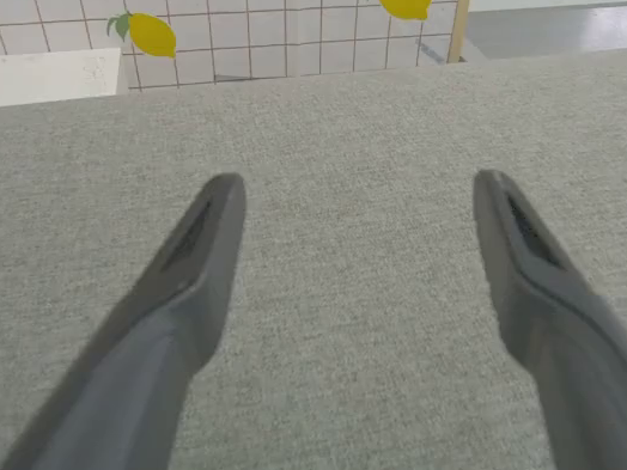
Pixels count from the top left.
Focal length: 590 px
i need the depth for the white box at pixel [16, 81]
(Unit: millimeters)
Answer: 684 mm.
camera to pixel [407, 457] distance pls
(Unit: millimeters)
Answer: 143 mm.
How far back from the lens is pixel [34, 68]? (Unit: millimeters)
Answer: 703 mm.
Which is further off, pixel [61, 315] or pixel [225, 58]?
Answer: Pixel [225, 58].
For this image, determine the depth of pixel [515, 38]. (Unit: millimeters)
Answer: 1074 mm.
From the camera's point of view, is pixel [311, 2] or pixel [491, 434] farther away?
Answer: Pixel [311, 2].
